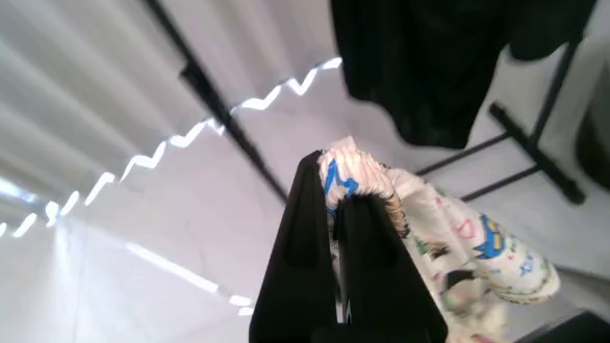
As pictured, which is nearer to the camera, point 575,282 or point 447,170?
point 575,282

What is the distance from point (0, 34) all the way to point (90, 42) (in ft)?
0.724

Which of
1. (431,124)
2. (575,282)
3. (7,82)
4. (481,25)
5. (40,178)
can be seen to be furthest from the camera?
(40,178)

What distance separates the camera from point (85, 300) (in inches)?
47.85

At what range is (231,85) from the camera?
139.3cm

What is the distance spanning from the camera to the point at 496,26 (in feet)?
1.561

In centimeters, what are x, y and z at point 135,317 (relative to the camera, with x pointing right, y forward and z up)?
(-57.5, 112.7, -49.7)

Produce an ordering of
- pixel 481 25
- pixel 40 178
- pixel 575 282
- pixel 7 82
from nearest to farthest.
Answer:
pixel 481 25, pixel 575 282, pixel 7 82, pixel 40 178

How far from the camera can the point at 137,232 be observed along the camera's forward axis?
1.317m

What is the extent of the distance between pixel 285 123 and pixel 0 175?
1131 mm

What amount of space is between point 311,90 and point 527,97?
2.559 feet

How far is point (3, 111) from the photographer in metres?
1.110

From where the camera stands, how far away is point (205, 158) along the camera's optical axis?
1419mm

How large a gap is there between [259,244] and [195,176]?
44.9 cm

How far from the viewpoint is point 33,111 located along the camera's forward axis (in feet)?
3.769

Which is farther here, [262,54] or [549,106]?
[262,54]

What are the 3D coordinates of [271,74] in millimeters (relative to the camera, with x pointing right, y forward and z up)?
(-143, 1404, 403)

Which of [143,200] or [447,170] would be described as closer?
[447,170]

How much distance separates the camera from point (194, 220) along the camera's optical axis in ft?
4.174

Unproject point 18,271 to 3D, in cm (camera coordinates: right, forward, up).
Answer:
(-120.9, 138.2, -42.3)

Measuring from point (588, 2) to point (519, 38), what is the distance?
0.070m

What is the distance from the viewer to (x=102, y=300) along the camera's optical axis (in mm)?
1196

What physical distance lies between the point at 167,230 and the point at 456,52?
1.149m
